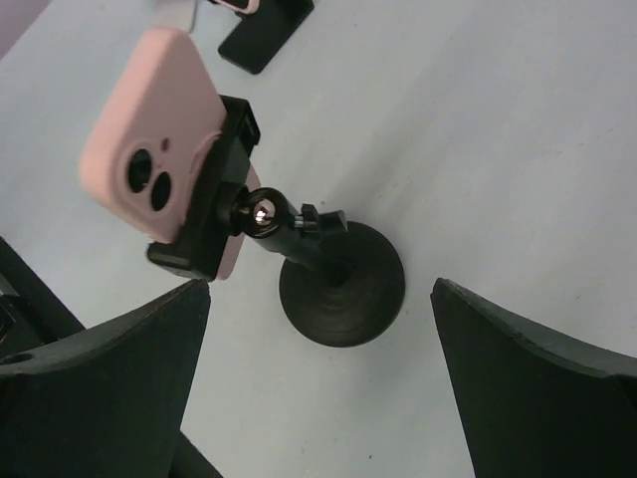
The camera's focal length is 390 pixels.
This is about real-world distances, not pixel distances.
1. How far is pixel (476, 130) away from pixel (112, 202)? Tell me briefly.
Best guess: 33 cm.
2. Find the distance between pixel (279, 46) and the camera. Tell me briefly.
Roughly 45 cm.
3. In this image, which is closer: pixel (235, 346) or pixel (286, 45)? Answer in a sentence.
Pixel (235, 346) is closer.
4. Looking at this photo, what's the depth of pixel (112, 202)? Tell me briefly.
Looks like 13 cm.
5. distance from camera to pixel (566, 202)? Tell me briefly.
About 32 cm from the camera.
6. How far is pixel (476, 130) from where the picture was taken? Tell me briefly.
Roughly 36 cm.
